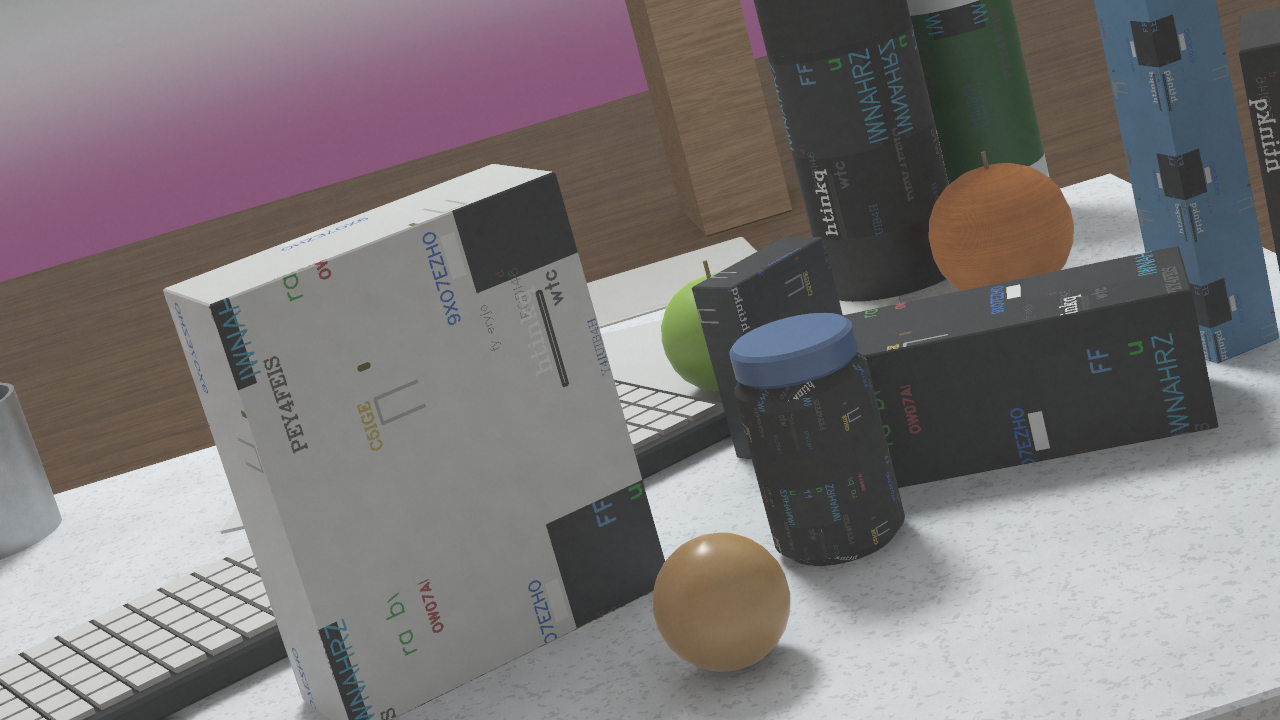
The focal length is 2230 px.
- For the ball located at column 721, row 602 and the box located at column 1038, row 367, whose distance to the camera is larger?
= box
- Looking at this photo, what's the depth of the jar located at column 816, row 439 in centimeters? Leave out the unit.
= 96.8
- depth of the point at column 1036, row 162 relative to the point at column 1270, row 499, how much more
(Unit: centimeters) Leave out the unit.
= 45.9
